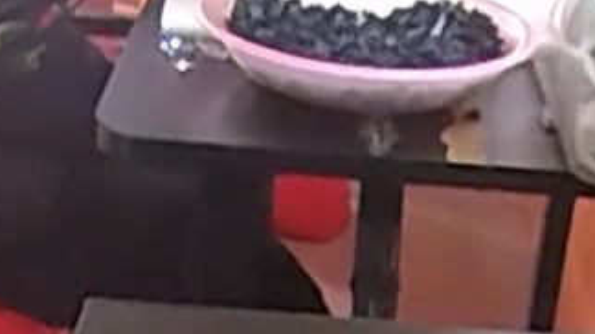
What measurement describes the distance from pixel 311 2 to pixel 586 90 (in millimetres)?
228

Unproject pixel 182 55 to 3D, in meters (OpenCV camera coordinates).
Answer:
(-0.067, -0.065, 0.808)

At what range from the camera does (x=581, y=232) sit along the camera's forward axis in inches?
59.70

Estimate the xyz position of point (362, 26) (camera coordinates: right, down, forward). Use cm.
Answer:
(3.8, -8.3, 80.6)

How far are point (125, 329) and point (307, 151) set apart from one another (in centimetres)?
20.3

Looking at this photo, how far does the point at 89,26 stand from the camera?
1.26 metres

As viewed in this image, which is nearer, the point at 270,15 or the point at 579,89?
the point at 579,89

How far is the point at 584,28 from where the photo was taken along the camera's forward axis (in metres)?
0.68

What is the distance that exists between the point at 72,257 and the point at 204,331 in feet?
1.57

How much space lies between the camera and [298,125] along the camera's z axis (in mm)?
722

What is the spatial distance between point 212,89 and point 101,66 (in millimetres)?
466

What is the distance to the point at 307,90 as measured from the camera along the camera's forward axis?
28.34 inches

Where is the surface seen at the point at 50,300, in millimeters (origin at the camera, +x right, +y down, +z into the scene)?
(-184, 100, 1023)

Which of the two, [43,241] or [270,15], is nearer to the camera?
[270,15]

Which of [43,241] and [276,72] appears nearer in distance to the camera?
[276,72]

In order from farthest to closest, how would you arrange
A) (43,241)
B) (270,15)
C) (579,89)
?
(43,241) > (270,15) > (579,89)

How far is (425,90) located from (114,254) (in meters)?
0.36

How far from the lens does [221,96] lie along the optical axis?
2.525 ft

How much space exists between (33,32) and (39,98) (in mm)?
55

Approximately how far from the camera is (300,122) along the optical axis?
723 mm

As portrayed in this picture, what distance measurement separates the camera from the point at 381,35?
0.79 m

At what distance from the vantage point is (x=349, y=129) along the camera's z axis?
0.71 metres

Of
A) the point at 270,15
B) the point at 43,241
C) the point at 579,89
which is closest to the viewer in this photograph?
the point at 579,89
